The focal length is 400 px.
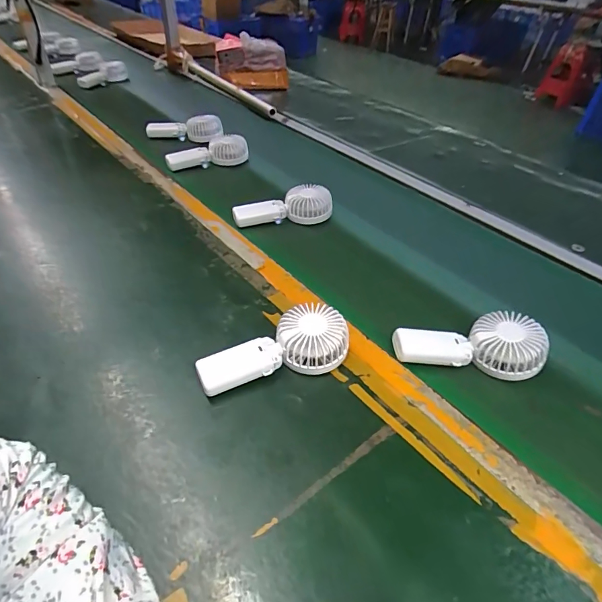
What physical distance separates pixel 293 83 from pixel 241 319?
1.15 m

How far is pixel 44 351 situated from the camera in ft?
1.56

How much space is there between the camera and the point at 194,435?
1.348 ft

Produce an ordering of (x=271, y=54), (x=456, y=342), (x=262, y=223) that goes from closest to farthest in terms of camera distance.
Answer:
(x=456, y=342), (x=262, y=223), (x=271, y=54)

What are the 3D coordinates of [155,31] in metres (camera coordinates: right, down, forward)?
(-0.590, -1.088, 1.609)

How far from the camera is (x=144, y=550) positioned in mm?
331

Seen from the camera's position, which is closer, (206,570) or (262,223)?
(206,570)

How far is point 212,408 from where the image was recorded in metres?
0.44

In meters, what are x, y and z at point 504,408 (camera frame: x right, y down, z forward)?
(0.244, 0.129, 0.485)

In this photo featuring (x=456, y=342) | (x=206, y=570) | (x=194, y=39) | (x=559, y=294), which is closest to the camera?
(x=206, y=570)

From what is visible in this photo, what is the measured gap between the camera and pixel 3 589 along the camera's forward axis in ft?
0.82

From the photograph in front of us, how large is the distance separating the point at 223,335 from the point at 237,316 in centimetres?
3.9

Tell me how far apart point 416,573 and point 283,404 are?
0.20m

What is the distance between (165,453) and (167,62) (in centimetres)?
142.0

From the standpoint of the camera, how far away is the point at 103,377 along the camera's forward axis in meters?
0.45

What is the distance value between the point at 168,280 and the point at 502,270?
525mm

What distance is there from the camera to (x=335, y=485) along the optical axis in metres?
0.38

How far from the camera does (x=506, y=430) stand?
1.555 ft

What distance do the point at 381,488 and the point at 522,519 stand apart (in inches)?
5.13

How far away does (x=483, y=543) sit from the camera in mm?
355

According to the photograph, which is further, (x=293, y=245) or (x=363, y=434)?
(x=293, y=245)

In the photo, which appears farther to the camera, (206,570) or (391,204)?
(391,204)

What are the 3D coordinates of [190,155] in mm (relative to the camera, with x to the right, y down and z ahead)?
(-242, -318, 867)
